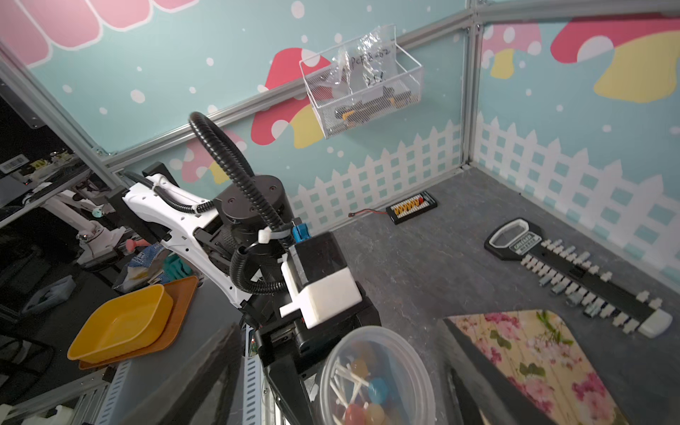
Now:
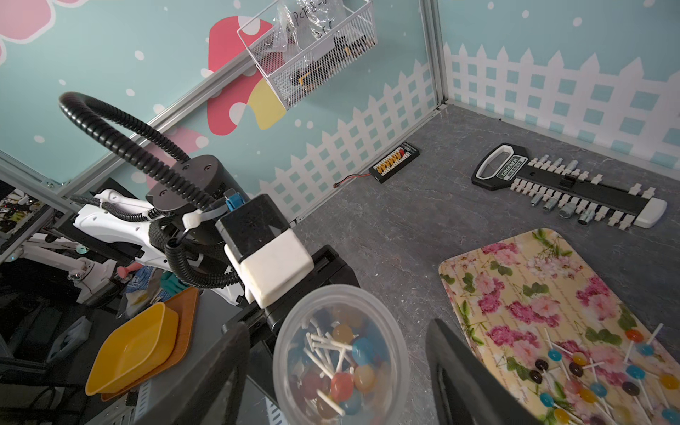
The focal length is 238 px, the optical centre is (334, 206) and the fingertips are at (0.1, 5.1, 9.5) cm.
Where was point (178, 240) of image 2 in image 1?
[246, 249]
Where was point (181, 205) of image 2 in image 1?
[248, 216]
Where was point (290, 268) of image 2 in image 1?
[345, 301]
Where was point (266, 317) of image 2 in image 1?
[295, 334]
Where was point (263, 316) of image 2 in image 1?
[291, 332]
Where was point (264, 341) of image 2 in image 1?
[291, 356]
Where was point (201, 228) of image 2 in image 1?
[268, 246]
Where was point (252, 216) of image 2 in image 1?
[319, 248]
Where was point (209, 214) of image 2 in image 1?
[278, 235]
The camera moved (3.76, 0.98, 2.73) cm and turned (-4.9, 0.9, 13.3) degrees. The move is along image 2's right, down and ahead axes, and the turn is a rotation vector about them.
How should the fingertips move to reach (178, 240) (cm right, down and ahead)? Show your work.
In image 1: (246, 249)
Lens distortion: small
With the camera's turn undone = (246, 249) rotated by (4.9, -0.9, -13.3) degrees = (253, 248)
Disparity in x = 253 - 178 = 75 px
Pixels from centre = 253 - 334 = -81 px
Depth = (focal length * move right - pixels from centre * move ahead) / disparity = (238 * 3.76 - (-81) * 2.73) / 75 = (894.88 - (-221.13)) / 75 = 1116.01 / 75 = 14.9 cm
Right of the camera = (x - centre x) * depth / focal length = (178 - 334) * 14.9 / 238 = -9.8 cm
Down from the camera = (y - centre y) * depth / focal length = (240 - 206) * 14.9 / 238 = 2.1 cm
From the fingertips = (right, down, depth) - fingertips = (-9.8, 2.1, 14.9) - (0.1, 5.1, 9.5) = (-9.9, -3.0, 5.4) cm
If I closed now, would that point be between the fingertips? no
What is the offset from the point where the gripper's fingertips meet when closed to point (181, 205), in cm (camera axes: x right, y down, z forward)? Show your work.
In image 1: (248, 216)
Lens distortion: small
With the camera's turn undone = (248, 216) rotated by (4.9, -0.9, -13.3) degrees = (246, 216)
Disparity in x = 246 - 181 = 65 px
Pixels from centre = 246 - 334 = -88 px
Depth = (focal length * move right - pixels from centre * move ahead) / disparity = (238 * 3.76 - (-88) * 2.73) / 65 = (894.88 - (-240.24)) / 65 = 1135.12 / 65 = 17.5 cm
Right of the camera = (x - centre x) * depth / focal length = (181 - 334) * 17.5 / 238 = -11.2 cm
Down from the camera = (y - centre y) * depth / focal length = (205 - 206) * 17.5 / 238 = -0.1 cm
From the fingertips = (right, down, depth) - fingertips = (-11.2, -0.1, 17.5) - (0.1, 5.1, 9.5) = (-11.3, -5.2, 8.0) cm
If I closed now, would that point be between the fingertips? no
